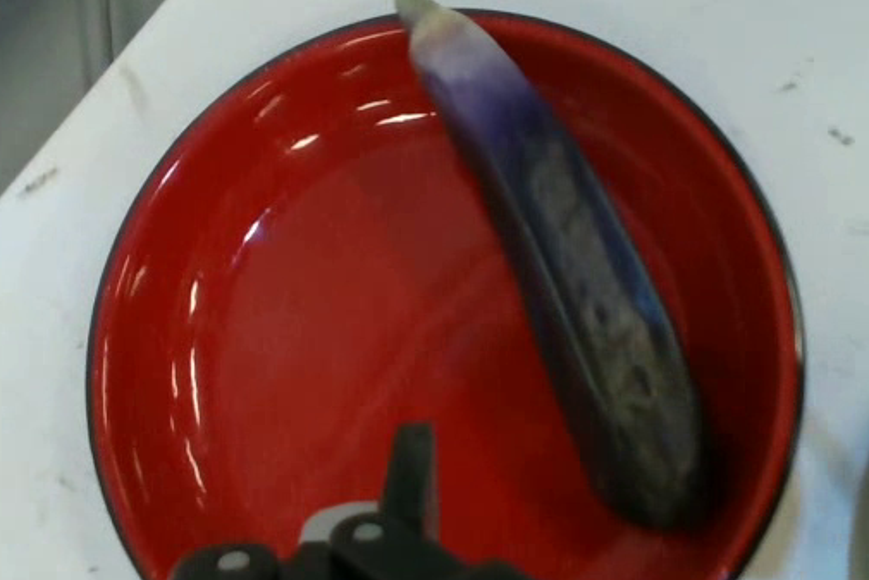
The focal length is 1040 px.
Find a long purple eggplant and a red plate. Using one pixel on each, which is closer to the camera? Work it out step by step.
Long purple eggplant: at (582, 286), depth ≈ 33.2 cm
Red plate: at (296, 338), depth ≈ 39.0 cm
Depths: 33.2 < 39.0
Closer: long purple eggplant
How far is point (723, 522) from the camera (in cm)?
32.4
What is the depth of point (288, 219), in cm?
40.0
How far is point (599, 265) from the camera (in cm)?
33.3
